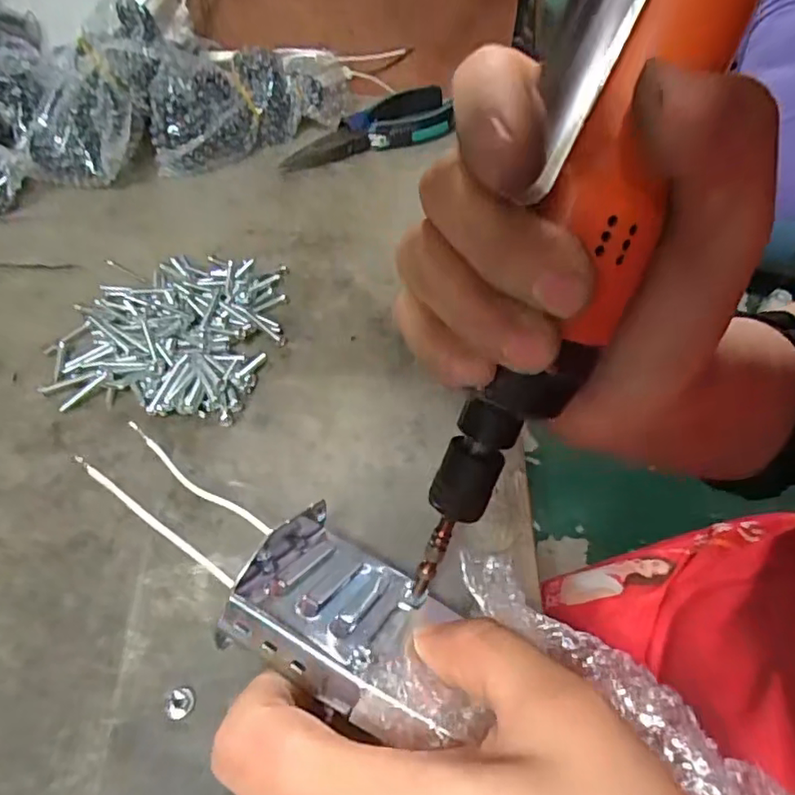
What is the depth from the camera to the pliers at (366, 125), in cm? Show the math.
Edge pixels: (282, 162), (453, 125)
Physical span across the view ≈ 13.1 cm
Apparent span = sqrt((453 - 282)^2 + (162 - 125)^2) = 175 px
Focal length ≈ 600 px
Depth = focal length * physical span / apparent span = 600 * 13.1 / 175 = 44.9 cm
